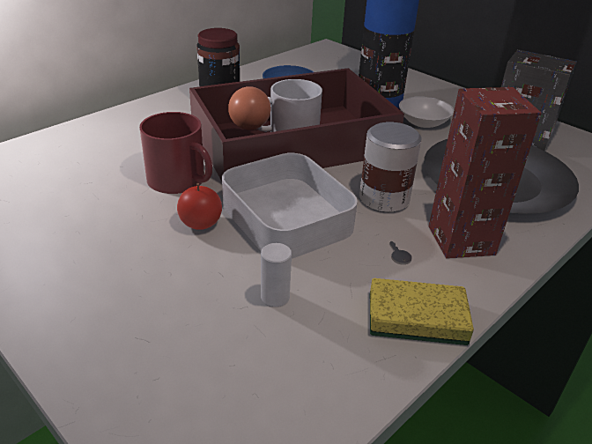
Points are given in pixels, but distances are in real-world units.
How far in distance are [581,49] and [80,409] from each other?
1038 mm

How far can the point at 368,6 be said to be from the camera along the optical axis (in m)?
0.985

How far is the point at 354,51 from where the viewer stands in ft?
4.438

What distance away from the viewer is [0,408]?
1281mm

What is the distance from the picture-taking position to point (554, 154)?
987 millimetres

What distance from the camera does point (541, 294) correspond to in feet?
4.470

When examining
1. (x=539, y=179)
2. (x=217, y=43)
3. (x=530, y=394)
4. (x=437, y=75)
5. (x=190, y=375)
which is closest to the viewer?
(x=190, y=375)

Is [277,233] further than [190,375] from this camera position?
Yes

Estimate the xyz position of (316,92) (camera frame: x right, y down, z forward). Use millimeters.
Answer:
(35, -216, 968)

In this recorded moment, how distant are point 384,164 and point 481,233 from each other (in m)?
0.155

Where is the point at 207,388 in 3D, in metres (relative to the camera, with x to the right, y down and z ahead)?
(-0.088, 0.166, 0.572)

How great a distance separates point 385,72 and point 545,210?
14.75 inches

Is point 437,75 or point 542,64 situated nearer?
point 542,64

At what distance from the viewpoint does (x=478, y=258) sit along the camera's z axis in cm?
75.5

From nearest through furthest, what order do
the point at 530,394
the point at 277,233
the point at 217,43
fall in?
the point at 277,233 < the point at 217,43 < the point at 530,394

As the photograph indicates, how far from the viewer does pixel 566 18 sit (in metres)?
1.080

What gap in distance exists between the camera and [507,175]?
68.5cm

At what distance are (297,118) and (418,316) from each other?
42.5 cm

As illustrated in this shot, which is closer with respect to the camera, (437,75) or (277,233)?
(277,233)

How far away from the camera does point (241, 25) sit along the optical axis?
4.225 ft

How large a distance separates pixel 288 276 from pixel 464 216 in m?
0.234

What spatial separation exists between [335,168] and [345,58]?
0.488m

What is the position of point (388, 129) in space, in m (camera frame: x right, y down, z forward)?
(0.127, -0.128, 0.800)
